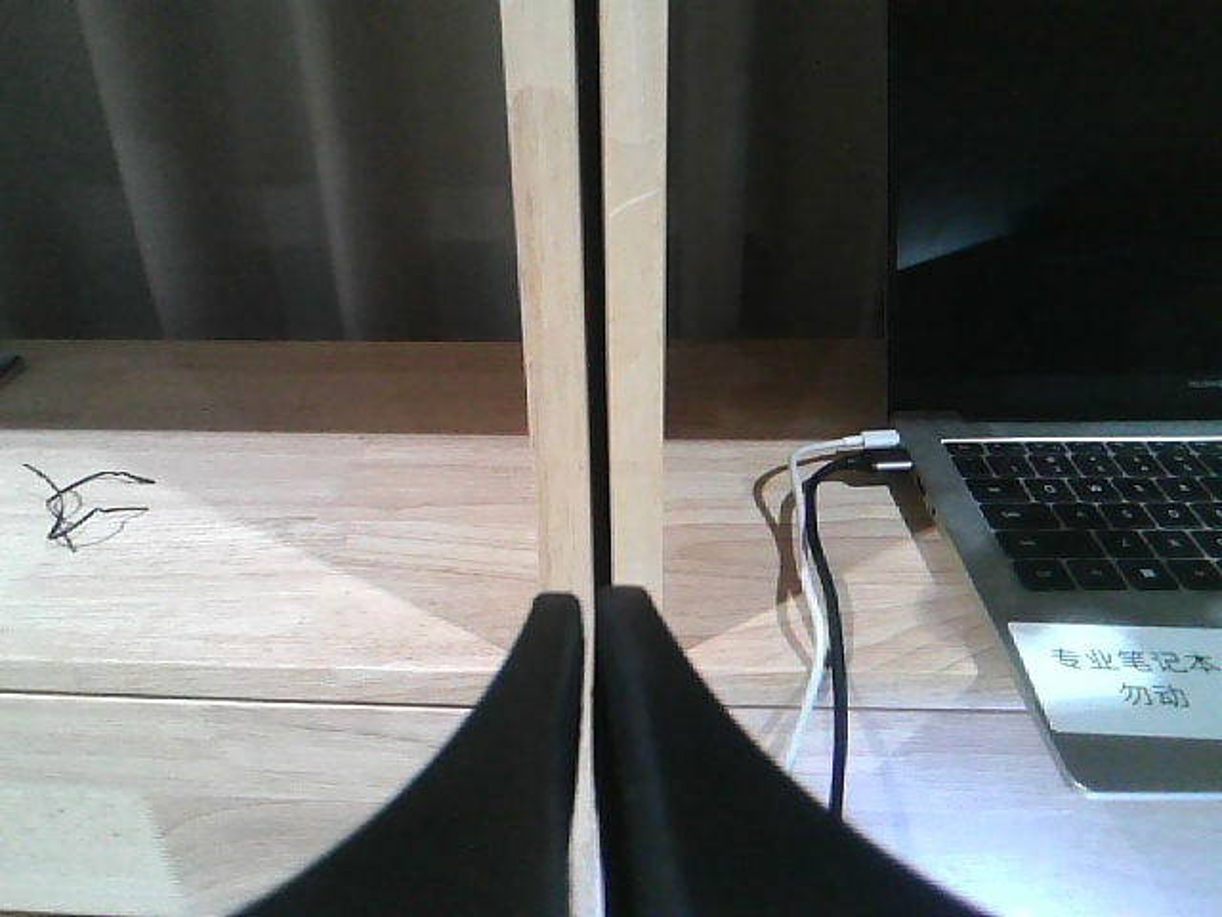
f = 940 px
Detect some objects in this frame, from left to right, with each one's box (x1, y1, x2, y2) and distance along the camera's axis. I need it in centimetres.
1. white cable: [785, 430, 899, 772], 45.5 cm
2. black cable: [804, 453, 861, 818], 33.6 cm
3. silver laptop: [886, 0, 1222, 793], 46.5 cm

